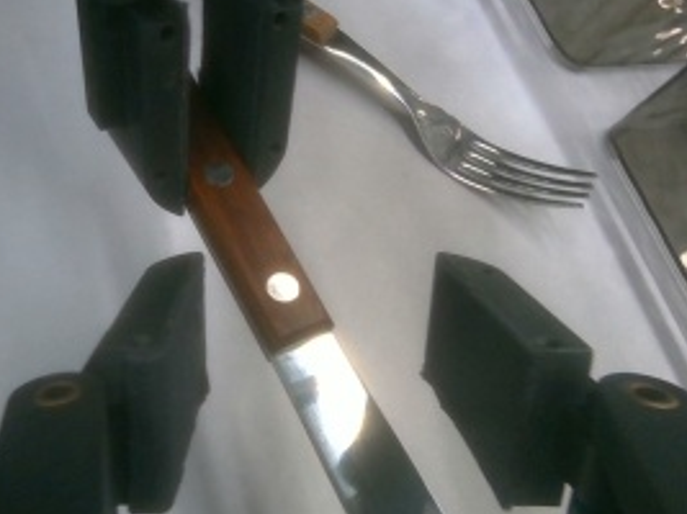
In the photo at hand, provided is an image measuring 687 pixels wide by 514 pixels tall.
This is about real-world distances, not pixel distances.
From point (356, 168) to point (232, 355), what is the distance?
0.079 m

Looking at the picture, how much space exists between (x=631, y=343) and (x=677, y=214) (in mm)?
53

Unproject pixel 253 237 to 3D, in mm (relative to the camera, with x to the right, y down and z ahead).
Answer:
(-17, -4, 103)

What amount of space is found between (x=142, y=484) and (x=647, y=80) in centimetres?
27.9

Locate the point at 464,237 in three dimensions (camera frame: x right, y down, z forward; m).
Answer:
(0.040, -0.007, 0.196)

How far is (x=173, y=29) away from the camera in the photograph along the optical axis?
3.32 inches

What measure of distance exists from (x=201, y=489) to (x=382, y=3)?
0.195m

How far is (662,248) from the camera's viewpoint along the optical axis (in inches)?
8.89

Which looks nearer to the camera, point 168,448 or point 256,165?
point 168,448

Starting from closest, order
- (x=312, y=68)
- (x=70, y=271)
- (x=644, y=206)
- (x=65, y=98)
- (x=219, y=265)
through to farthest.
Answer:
(x=219, y=265) < (x=70, y=271) < (x=65, y=98) < (x=312, y=68) < (x=644, y=206)

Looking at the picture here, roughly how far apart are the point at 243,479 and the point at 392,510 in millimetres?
77

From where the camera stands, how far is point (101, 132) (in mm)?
162

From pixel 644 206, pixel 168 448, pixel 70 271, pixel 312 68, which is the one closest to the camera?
pixel 168 448

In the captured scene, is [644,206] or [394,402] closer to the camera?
[394,402]

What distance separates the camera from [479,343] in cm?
8.4

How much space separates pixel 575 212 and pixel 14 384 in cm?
19.5

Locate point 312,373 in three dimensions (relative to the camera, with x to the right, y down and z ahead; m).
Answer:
(-0.006, 0.020, 0.096)

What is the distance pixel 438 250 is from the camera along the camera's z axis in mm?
190

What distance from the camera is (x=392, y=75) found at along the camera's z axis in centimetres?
21.1

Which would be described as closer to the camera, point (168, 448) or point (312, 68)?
point (168, 448)

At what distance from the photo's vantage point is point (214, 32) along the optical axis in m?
0.108

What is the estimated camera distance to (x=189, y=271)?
94 millimetres

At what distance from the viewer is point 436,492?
156mm
